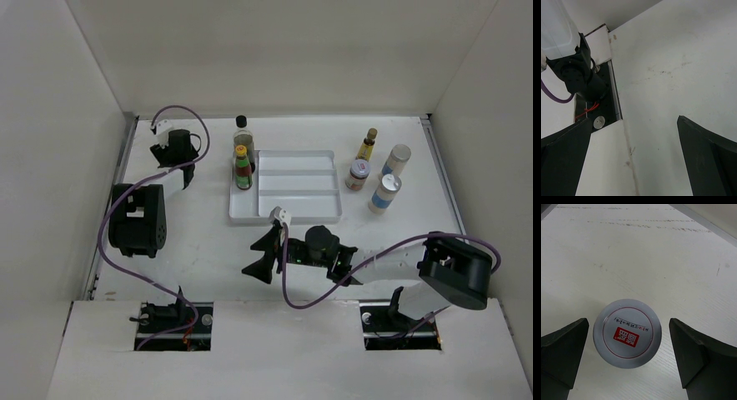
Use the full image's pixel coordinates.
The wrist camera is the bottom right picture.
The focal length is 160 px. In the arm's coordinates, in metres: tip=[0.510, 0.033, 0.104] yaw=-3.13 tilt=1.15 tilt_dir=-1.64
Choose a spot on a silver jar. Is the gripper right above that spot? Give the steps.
Silver jar: pixel (627, 333)
Spot straight below the gripper: (628, 322)
Error right in the image ≈ -0.001 m
Error up in the image ≈ -0.011 m
Image right, in the arm's axes = (cos(yaw), sin(yaw)) = (cos(-3.13), sin(-3.13)) = (-1.000, -0.012)
Image up, in the arm's axes = (-sin(yaw), cos(yaw)) = (0.012, -1.000)
Move = error right · image right + error up · image up = -0.001 · (-1.000, -0.012) + (-0.011) · (0.012, -1.000) = (0.001, 0.011) m
Target = tip + move = (0.510, 0.033) + (0.001, 0.011) = (0.511, 0.044) m
Distance to move = √(0.001² + 0.011²) = 0.011 m
Lined up (within 0.02 m)? 0.011 < 0.02, so yes
